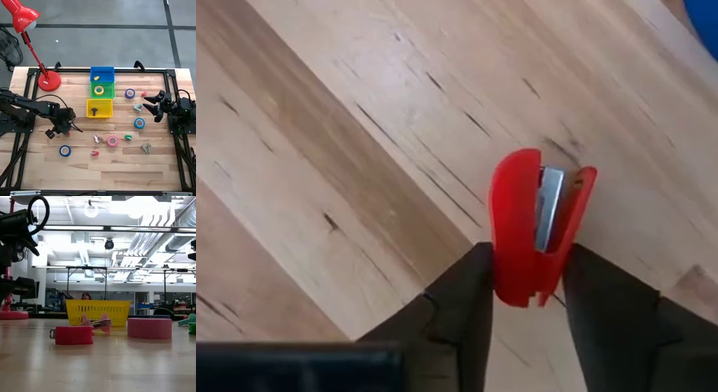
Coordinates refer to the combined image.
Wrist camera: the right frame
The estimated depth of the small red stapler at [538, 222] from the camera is 3.8 inches.
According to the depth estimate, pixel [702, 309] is 4.5 inches from the camera.
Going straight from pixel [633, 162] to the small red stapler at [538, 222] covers 1.7 inches.
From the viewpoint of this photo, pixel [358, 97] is 5.1 inches away.
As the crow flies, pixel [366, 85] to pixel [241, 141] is 1.7 inches.
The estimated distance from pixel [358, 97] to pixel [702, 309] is 4.9 inches.
